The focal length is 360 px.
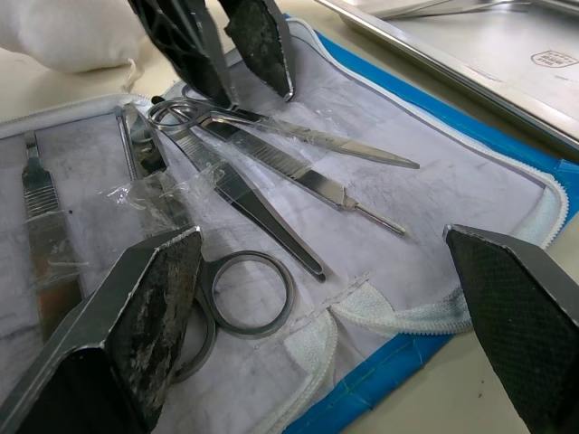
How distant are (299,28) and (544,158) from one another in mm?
128

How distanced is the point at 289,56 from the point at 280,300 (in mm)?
101

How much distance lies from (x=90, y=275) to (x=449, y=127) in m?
0.132

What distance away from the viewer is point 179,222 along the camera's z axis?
11.3cm

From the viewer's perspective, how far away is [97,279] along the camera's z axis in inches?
3.94

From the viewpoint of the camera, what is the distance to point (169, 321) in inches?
3.16

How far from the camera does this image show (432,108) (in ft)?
0.470

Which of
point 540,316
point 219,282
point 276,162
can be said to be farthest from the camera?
point 276,162

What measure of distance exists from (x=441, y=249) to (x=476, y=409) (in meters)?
0.041

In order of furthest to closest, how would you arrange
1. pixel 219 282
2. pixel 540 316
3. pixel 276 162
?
1. pixel 276 162
2. pixel 219 282
3. pixel 540 316

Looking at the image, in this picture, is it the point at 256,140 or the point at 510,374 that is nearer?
the point at 510,374

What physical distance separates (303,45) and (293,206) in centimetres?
10.1

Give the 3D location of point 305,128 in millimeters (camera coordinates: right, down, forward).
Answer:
(7, -34, 143)

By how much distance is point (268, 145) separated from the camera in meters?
0.138

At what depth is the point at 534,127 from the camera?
128 mm

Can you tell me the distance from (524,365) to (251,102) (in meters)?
0.137

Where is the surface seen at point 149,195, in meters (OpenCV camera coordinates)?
(-0.048, -0.006, 0.121)

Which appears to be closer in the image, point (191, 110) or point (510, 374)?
point (510, 374)

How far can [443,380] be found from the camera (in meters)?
0.083

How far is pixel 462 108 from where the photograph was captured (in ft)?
0.494

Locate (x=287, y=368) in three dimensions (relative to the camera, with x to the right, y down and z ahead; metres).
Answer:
(0.000, 0.037, 0.084)

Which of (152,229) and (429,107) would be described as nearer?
(152,229)

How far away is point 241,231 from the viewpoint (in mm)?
113
